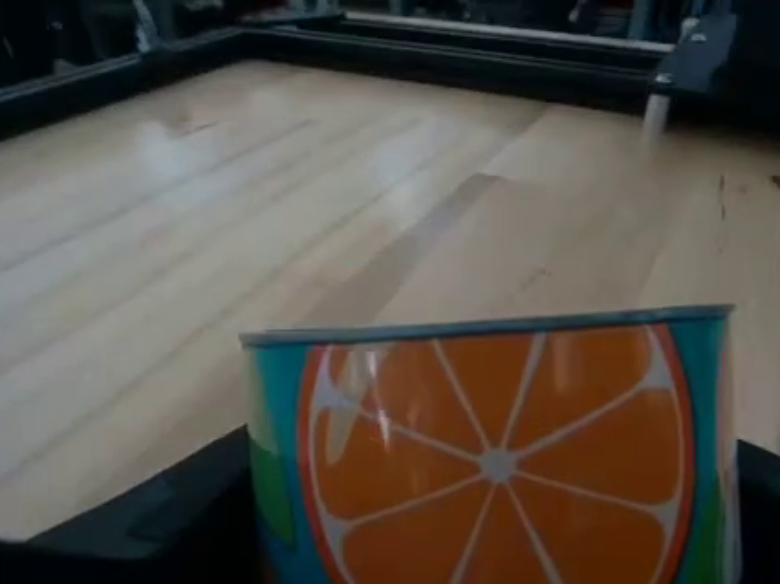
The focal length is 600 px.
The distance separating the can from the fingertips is 53 mm.
